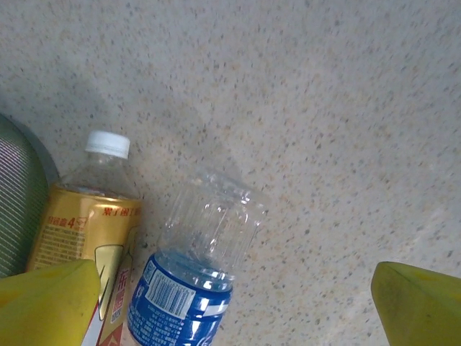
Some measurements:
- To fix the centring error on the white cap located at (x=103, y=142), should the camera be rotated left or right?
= left
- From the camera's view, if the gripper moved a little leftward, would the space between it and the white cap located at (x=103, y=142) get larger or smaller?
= smaller
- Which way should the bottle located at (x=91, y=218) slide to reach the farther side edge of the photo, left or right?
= right
